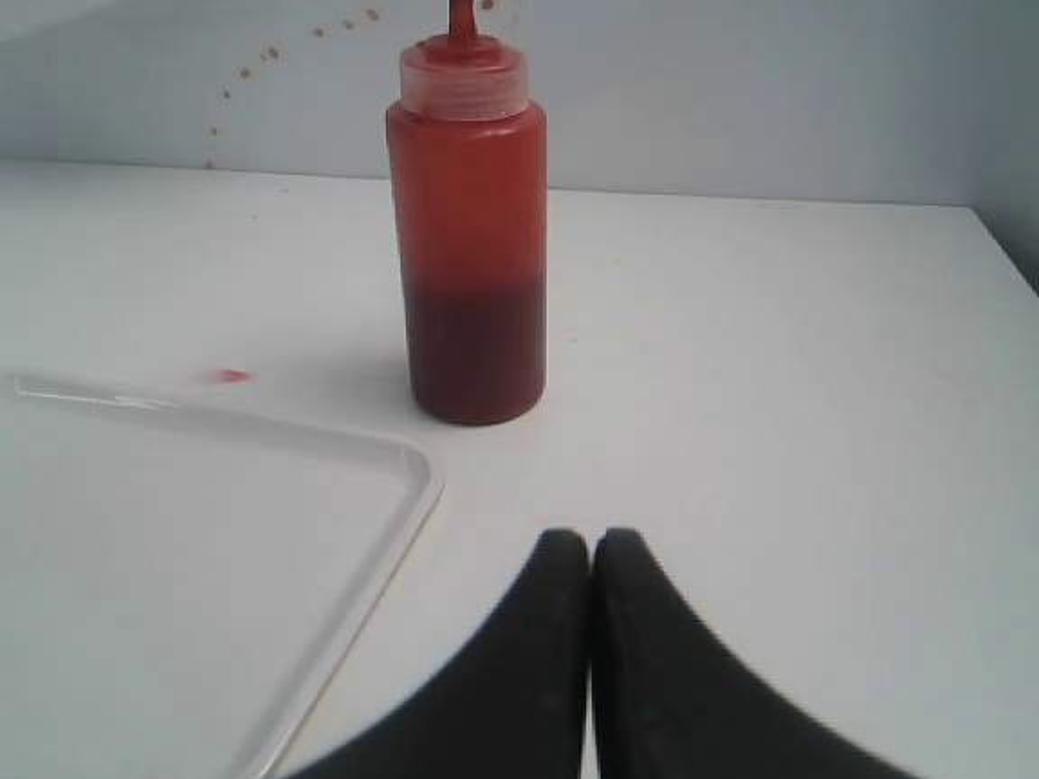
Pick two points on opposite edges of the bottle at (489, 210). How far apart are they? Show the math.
True span ~ 6.8 cm
Edges: (395, 210), (545, 210)
Apparent span = 545 - 395 = 150 px
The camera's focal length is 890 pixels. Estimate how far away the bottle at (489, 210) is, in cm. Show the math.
Distance from the camera = focal length * true span / apparent span = 890 * 6.8 / 150 = 40.3 cm
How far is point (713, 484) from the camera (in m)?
0.418
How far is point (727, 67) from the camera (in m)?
0.657
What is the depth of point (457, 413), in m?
0.445
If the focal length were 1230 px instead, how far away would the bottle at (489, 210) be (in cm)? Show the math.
Distance from the camera = focal length * true span / apparent span = 1230 * 6.8 / 150 = 55.8 cm
